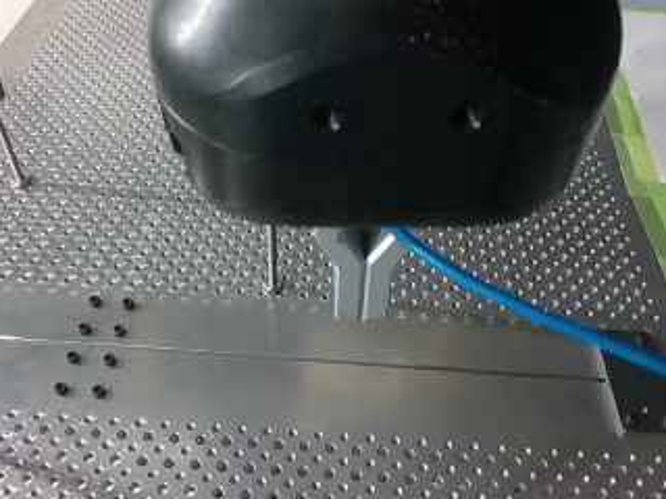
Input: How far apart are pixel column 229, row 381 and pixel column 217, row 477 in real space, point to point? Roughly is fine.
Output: 8 centimeters
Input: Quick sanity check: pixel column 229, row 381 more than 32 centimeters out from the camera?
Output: yes
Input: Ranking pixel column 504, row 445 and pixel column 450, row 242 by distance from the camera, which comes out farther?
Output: pixel column 450, row 242
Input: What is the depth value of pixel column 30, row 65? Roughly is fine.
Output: 83 centimeters
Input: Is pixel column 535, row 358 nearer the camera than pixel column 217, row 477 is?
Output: no
